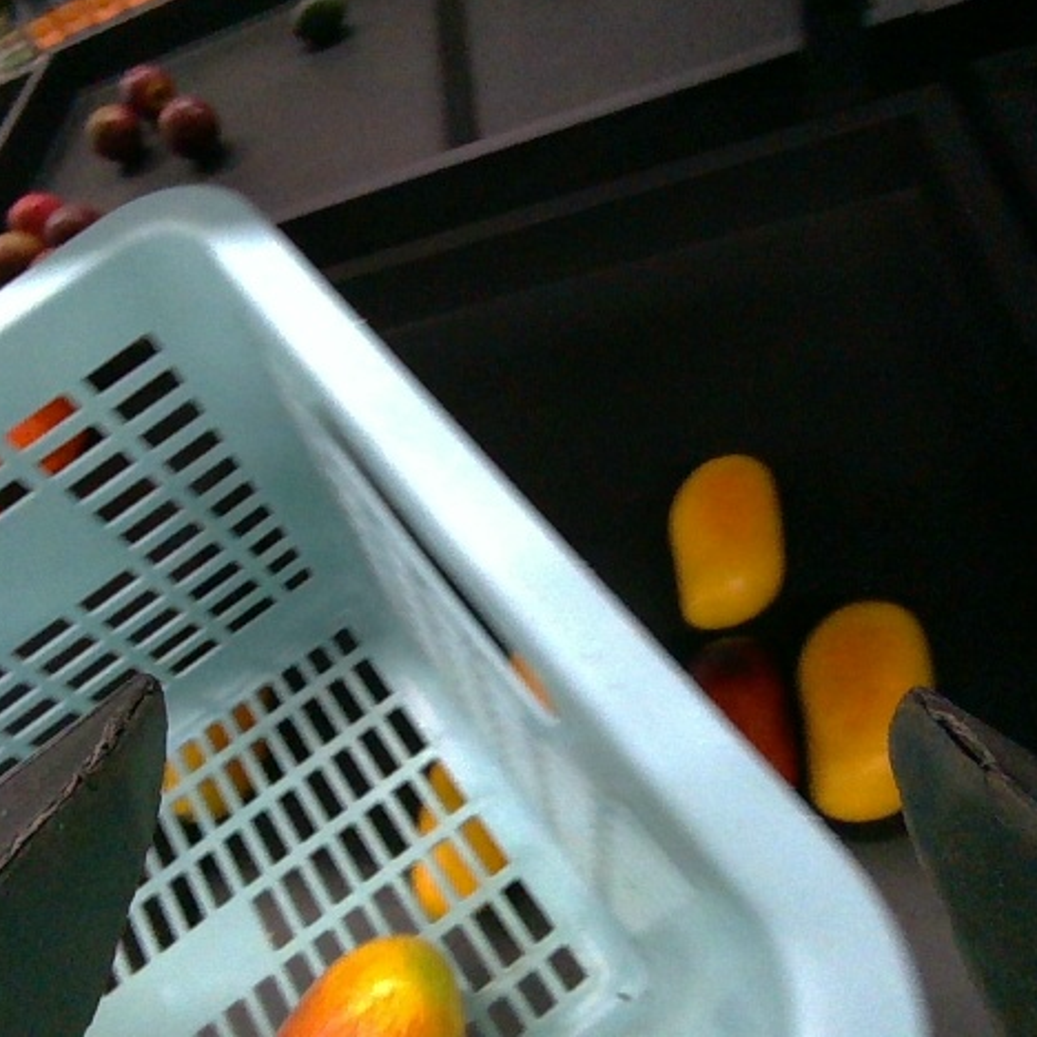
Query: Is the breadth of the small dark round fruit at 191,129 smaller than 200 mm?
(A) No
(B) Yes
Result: (B)
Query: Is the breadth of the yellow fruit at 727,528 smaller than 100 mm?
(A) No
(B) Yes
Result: (B)
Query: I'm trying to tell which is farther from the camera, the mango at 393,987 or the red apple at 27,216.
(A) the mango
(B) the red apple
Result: (B)
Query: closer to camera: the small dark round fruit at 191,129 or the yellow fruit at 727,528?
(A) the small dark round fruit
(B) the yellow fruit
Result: (B)
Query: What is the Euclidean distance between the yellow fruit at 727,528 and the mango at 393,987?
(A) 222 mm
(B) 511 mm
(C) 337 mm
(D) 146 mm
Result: (C)
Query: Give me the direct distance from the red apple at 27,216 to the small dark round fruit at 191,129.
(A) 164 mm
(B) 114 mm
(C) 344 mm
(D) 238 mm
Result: (D)
